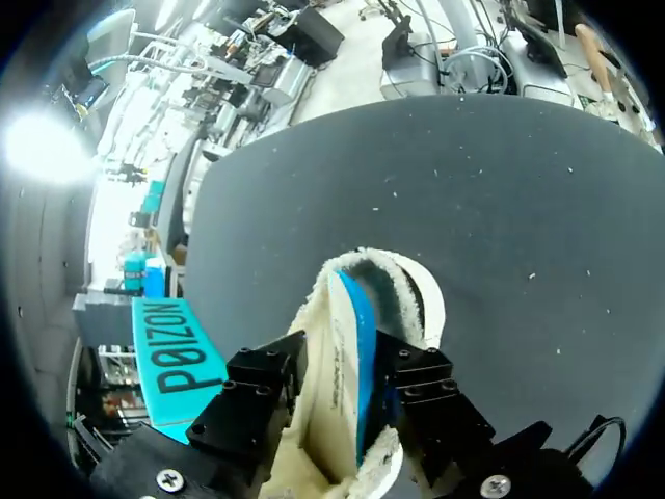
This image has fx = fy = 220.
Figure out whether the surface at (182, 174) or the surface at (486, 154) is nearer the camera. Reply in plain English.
Comparing how far the surface at (486, 154) and the surface at (182, 174) are from the camera, the nearer is the surface at (486, 154).
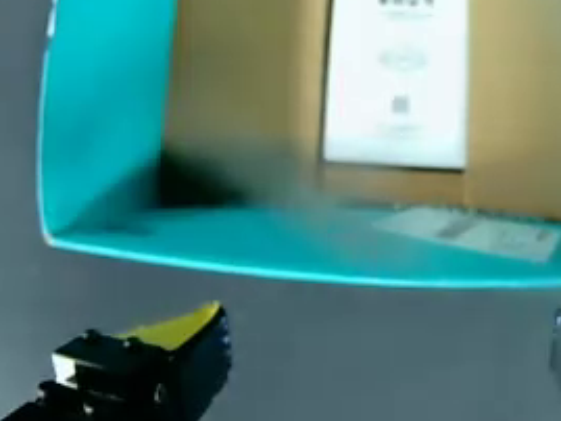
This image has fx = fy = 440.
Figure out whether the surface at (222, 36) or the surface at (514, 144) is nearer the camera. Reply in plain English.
Comparing how far the surface at (514, 144) and the surface at (222, 36) are from the camera, the nearer is the surface at (514, 144).
